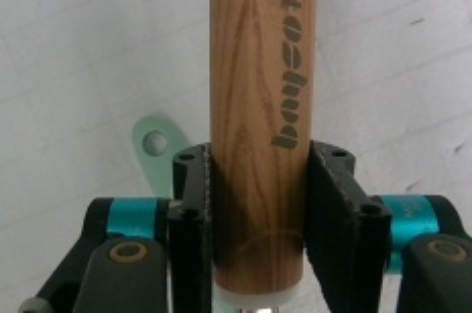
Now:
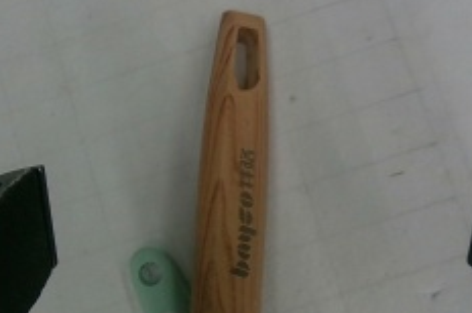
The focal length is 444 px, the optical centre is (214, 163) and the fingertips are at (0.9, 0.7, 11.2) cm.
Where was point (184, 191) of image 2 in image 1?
[187, 55]
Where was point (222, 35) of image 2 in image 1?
out of view
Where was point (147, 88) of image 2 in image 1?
out of view
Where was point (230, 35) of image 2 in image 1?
out of view
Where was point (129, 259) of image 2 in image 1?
[130, 131]
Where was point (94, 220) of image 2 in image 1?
[88, 94]
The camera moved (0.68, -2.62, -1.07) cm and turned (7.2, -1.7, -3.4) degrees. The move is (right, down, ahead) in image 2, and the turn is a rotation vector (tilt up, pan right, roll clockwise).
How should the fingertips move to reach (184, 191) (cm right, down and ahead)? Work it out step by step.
Same point in image 1: (187, 55)
Lens distortion: small
With the camera's turn undone = (187, 55) rotated by (-7.2, 1.7, 3.4) degrees = (205, 112)
Disparity in y = 112 − 191 = -79 px
Pixels from centre = 112 − 163 = -51 px
Depth = (focal length × move down − pixels from centre × move ahead) ÷ disparity = (444 × (-2.62) − (-51) × (-1.07)) ÷ (-79) = (-1163.28 − 54.57) ÷ (-79) = -1217.85 ÷ (-79) = 15.4 cm
Right of the camera = (x − centre x) × depth ÷ focal length = (184 − 214) × 15.4 ÷ 444 = -1.0 cm
Down from the camera = (y − centre y) × depth ÷ focal length = (191 − 163) × 15.4 ÷ 444 = 1.0 cm
From the fingertips = (right, down, depth) − fingertips = (-1.0, 1.0, 15.4) − (0.9, 0.7, 11.2) = (-1.9, 0.3, 4.2) cm
Between the fingers? no
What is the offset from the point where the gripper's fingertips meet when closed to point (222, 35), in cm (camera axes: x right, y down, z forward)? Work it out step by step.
Same point in image 1: out of view, so can't triangulate
Depth by eye ≈ 14.5 cm
Right of the camera = (x − centre x) × depth ÷ focal length = (222 − 214) × 14.5 ÷ 444 = 0.3 cm
Down from the camera = (y − centre y) × depth ÷ focal length = (35 − 163) × 14.5 ÷ 444 = -4.2 cm
From the fingertips = (right, down, depth) − fingertips = (0.3, -4.2, 14.5) − (0.9, 0.7, 11.2) = (-0.6, -4.9, 3.3) cm
Between the fingers? no
